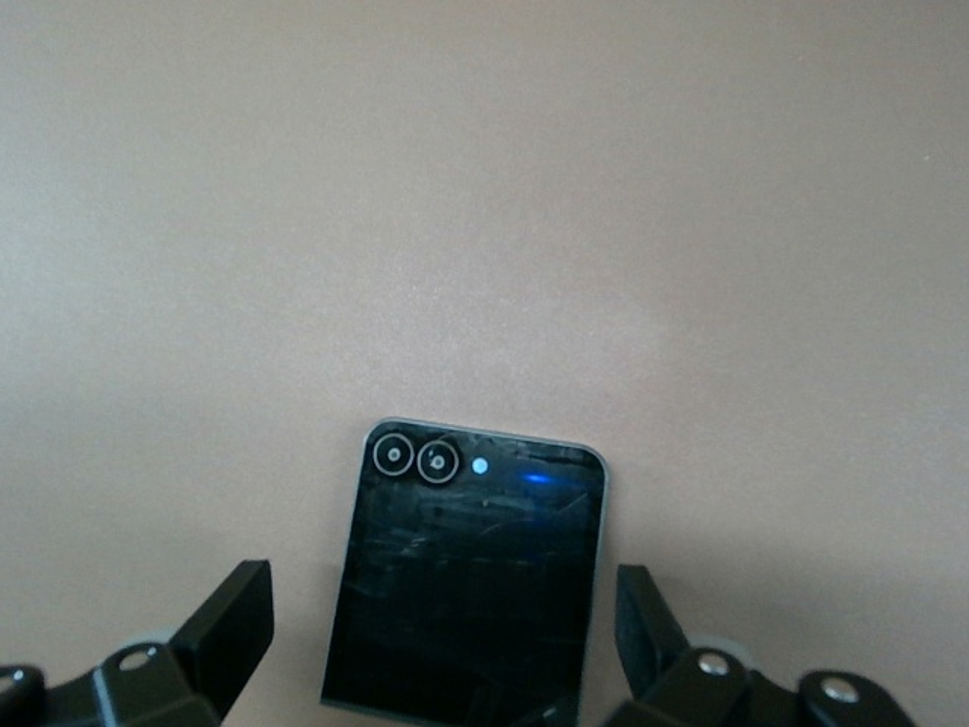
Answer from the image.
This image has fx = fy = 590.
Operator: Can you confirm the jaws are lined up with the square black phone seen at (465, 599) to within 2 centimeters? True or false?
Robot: True
